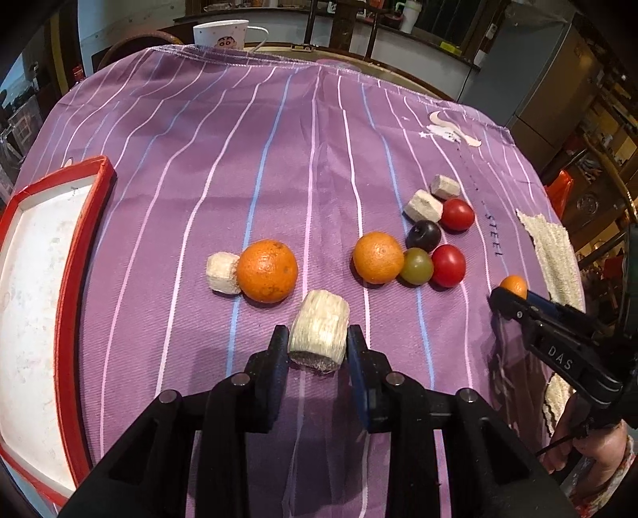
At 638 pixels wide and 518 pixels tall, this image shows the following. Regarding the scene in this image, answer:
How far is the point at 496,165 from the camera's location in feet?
1.07

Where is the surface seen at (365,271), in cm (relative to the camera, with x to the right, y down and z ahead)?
(3.0, 0.0, 15.2)

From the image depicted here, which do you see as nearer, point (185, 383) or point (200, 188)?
point (185, 383)

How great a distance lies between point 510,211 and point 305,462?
37.3 cm

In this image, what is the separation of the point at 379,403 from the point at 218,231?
5.94 inches

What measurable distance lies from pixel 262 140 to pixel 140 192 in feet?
0.42

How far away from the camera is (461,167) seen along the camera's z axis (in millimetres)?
259

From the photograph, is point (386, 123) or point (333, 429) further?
point (386, 123)

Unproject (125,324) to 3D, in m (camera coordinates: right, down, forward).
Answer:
(-0.129, 0.036, 0.122)

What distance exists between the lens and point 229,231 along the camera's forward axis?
167 mm

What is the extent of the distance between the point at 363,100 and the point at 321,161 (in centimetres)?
20.1

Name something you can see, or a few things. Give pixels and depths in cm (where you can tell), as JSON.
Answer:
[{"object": "pale sugarcane chunk", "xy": [319, 328], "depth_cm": 11.2}, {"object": "gray fridge", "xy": [530, 76]}]

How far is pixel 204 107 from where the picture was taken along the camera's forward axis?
239 millimetres

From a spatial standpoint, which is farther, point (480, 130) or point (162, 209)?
point (480, 130)

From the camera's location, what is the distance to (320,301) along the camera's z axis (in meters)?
0.12

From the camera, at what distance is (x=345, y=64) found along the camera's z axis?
40.2 centimetres

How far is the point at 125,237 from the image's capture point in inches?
5.81

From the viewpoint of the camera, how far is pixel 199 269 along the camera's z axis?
0.15 m
